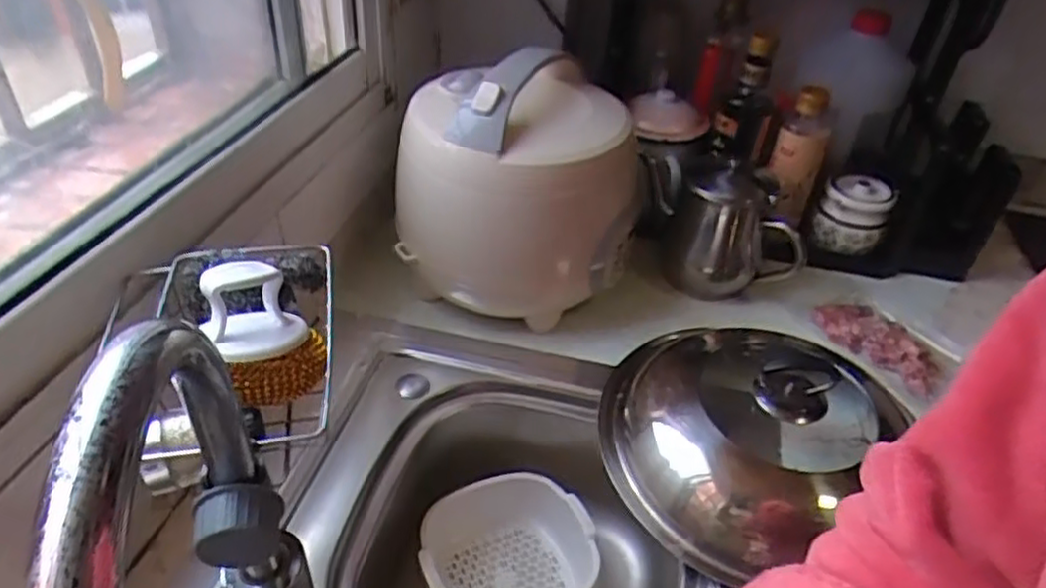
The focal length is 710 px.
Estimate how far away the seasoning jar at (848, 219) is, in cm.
87.8
